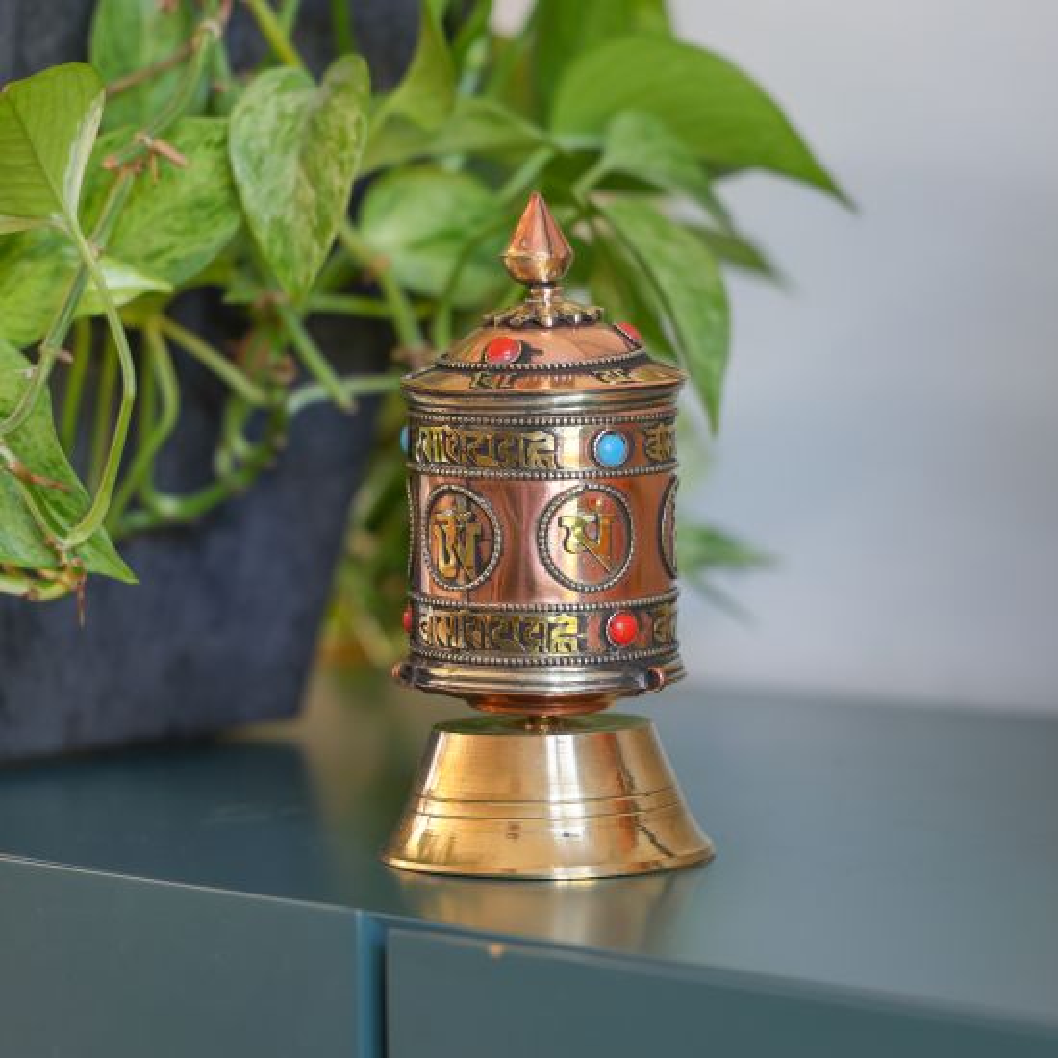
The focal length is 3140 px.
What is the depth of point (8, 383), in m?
0.817
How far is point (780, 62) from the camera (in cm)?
111.1
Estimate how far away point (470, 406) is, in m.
0.776
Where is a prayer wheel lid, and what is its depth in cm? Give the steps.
Position in the image: (543, 337)
Edge pixels: (404, 379), (678, 368)
Span in the image = √((678 − 404)² + (379 − 368)²) = 274 px
Physical span ≈ 6.8 cm
Depth = focal length × physical span ÷ span in the image = 3140 × 6.8 ÷ 274 = 77.9 cm
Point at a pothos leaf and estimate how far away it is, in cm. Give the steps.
Position in the image: (685, 104)
Edge pixels: (566, 70), (839, 189)
Span in the image = √((839 − 566)² + (189 − 70)²) = 298 px
Physical span ≈ 8.8 cm
Depth = focal length × physical span ÷ span in the image = 3140 × 8.8 ÷ 298 = 92.7 cm
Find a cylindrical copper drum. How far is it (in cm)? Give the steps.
Position in the image: (543, 514)
Edge pixels: (539, 714), (551, 306)
Span in the image = √((551 − 539)² + (714 − 306)²) = 408 px
Physical span ≈ 10.1 cm
Depth = focal length × physical span ÷ span in the image = 3140 × 10.1 ÷ 408 = 77.7 cm
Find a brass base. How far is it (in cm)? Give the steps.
Position in the image: (545, 803)
Edge pixels: (406, 806), (680, 803)
Span in the image = √((680 − 406)² + (806 − 803)²) = 274 px
Physical span ≈ 6.9 cm
Depth = focal length × physical span ÷ span in the image = 3140 × 6.9 ÷ 274 = 79.1 cm
